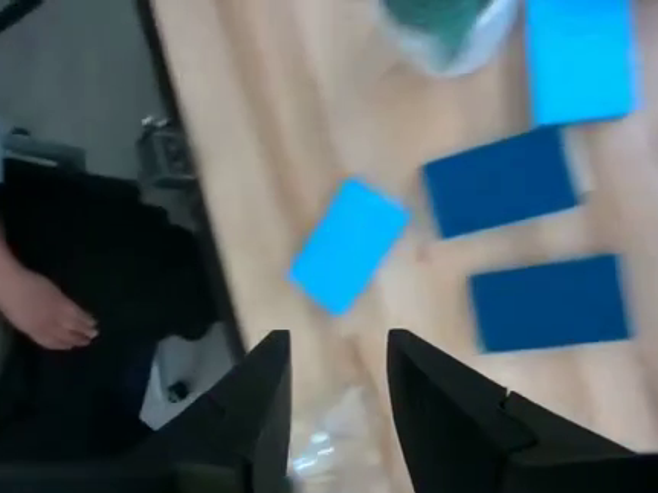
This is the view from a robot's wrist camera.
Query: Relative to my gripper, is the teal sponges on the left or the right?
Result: right
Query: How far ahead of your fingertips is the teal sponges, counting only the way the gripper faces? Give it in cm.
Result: ~25 centimeters
